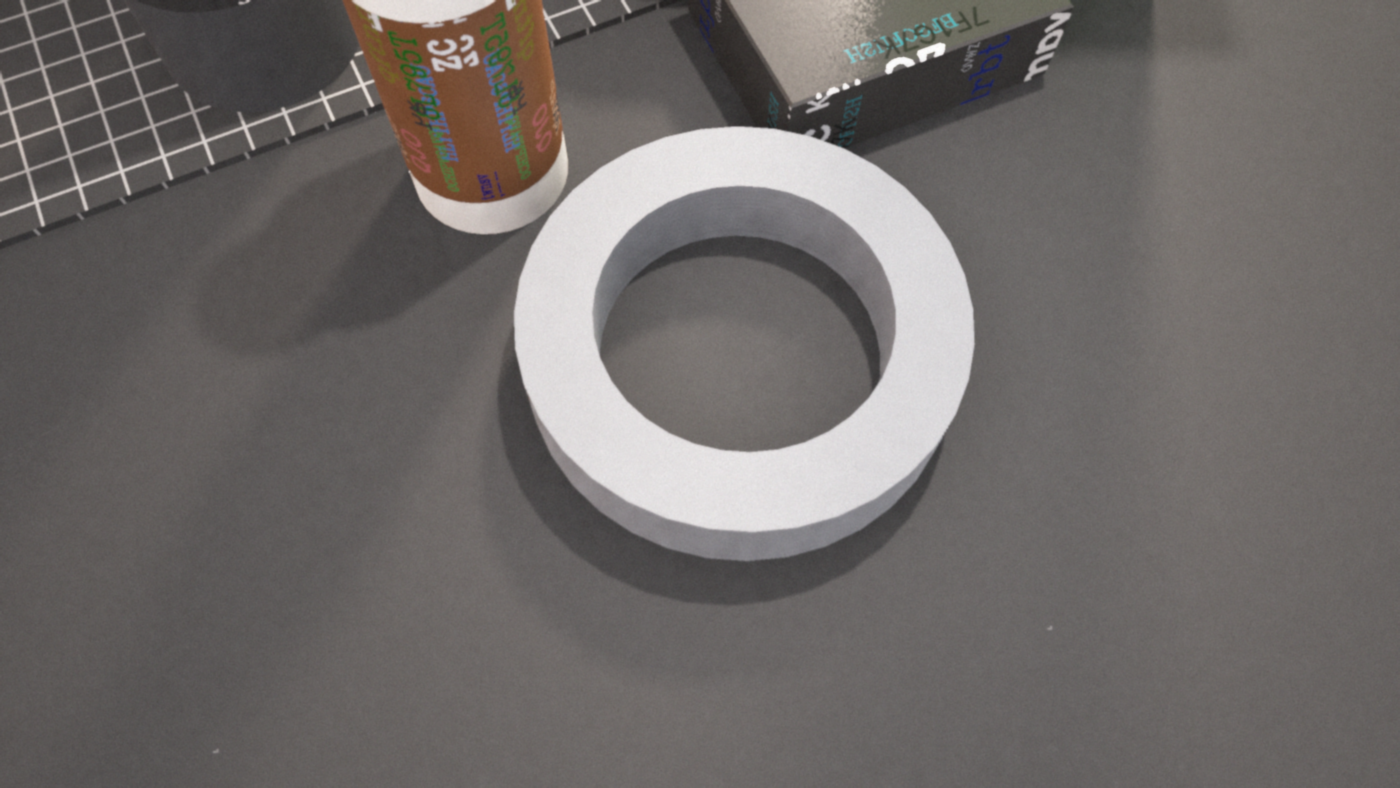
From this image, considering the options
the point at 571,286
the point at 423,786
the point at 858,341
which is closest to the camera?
the point at 423,786

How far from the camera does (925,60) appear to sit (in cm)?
29.5

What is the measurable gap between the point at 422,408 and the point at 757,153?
112 mm

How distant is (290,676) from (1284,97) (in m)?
0.327

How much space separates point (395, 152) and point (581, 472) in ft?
0.413

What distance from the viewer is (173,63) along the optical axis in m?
0.305

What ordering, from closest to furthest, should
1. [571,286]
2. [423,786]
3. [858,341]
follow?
[423,786], [571,286], [858,341]

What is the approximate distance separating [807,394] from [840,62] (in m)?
0.092

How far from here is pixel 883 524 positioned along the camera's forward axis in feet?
0.881

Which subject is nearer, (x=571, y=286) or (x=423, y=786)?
(x=423, y=786)

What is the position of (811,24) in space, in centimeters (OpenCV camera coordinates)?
(3.1, -10.4, 29.9)

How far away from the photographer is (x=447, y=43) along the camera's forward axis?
23.6 centimetres

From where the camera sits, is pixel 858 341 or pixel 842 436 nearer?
pixel 842 436

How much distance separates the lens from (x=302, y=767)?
243 millimetres

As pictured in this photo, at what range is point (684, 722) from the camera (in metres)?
0.248

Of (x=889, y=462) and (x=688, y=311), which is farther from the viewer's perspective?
(x=688, y=311)

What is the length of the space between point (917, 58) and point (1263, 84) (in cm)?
11.9

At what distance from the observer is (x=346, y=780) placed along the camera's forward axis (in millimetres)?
242

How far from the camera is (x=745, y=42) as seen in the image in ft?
0.988

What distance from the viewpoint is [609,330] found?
0.291 m

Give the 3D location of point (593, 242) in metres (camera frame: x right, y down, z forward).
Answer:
(-0.027, -0.039, 0.274)

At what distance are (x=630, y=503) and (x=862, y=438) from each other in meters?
0.057

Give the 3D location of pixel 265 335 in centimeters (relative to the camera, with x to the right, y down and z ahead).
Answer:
(-11.8, -1.6, 28.9)
